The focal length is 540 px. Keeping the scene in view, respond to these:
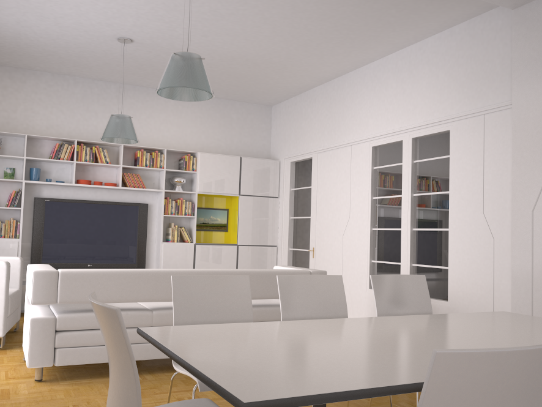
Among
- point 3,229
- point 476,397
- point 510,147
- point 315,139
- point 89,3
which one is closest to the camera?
point 476,397

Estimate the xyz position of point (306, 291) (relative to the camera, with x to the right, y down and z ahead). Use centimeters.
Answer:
(22, 55, 339)

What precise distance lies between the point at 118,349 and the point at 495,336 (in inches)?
69.6

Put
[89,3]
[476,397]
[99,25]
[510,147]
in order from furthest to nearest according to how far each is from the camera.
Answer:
[99,25]
[89,3]
[510,147]
[476,397]

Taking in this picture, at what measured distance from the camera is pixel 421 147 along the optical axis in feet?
20.8

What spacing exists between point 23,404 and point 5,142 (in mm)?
5156

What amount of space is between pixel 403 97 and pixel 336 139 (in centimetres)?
146

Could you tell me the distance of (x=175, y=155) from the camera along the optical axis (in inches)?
348

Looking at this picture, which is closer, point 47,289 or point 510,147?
point 47,289

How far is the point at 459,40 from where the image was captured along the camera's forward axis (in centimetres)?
584

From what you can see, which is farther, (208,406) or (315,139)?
(315,139)

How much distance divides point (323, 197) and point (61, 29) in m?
4.16

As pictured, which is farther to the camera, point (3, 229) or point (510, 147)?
point (3, 229)

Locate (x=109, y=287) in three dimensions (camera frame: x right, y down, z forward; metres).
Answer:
(-1.28, 0.67, 4.29)

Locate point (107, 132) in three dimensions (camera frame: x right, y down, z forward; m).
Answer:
(-1.91, -0.83, 6.35)

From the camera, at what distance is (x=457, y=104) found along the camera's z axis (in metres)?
5.81

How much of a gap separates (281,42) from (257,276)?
3.10m

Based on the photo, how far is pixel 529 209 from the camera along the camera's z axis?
188 inches

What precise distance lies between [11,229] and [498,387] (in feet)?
24.6

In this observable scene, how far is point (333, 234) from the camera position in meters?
7.79

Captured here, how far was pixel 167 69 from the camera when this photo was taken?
415 centimetres

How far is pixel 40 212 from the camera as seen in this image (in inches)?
307

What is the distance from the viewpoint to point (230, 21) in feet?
19.5
